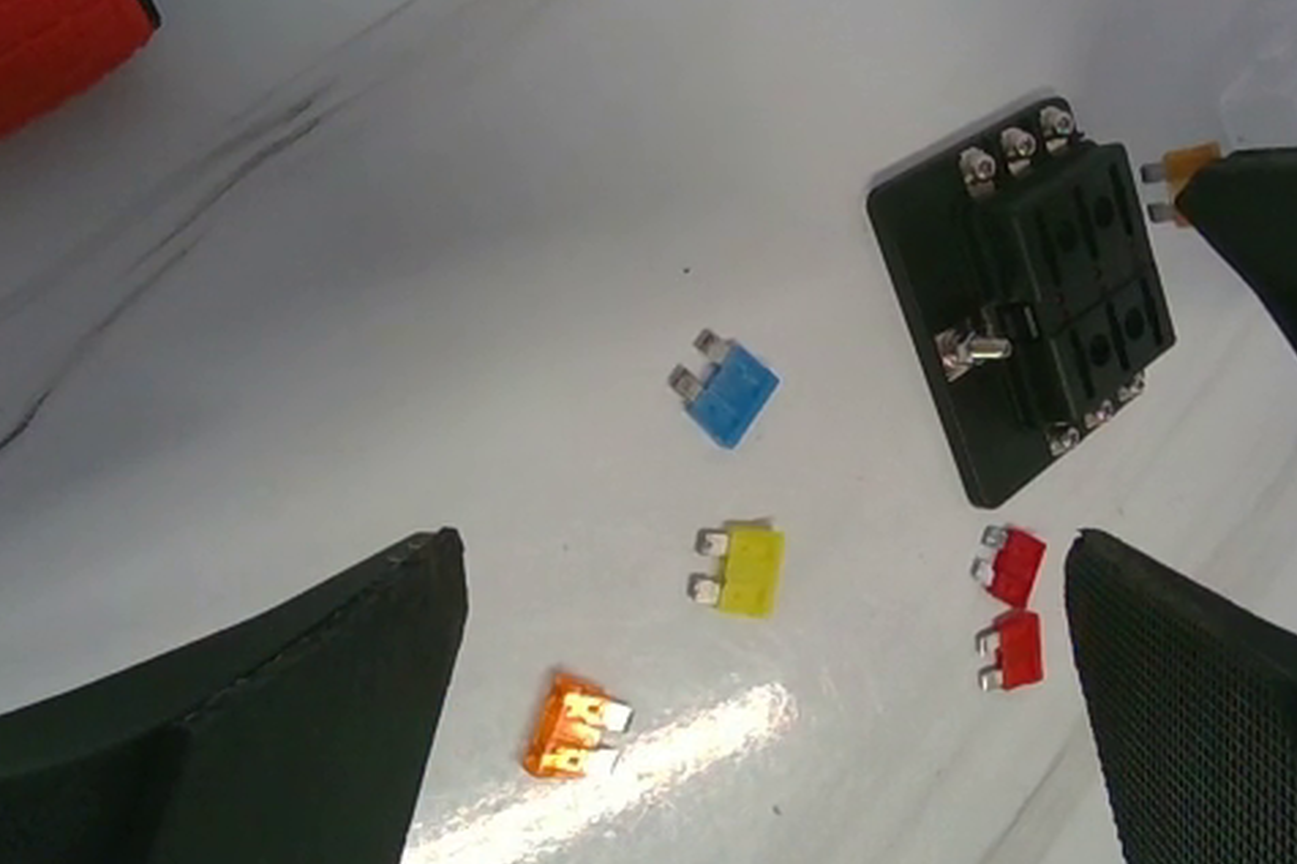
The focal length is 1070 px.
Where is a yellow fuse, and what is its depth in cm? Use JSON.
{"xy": [747, 549], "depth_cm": 22.9}
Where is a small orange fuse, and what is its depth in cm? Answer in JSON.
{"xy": [565, 750], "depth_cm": 20.8}
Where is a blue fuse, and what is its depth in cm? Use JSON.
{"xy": [737, 385], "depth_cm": 22.6}
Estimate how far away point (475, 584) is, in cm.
19.8
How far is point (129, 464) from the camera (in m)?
0.17
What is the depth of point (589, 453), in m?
0.21
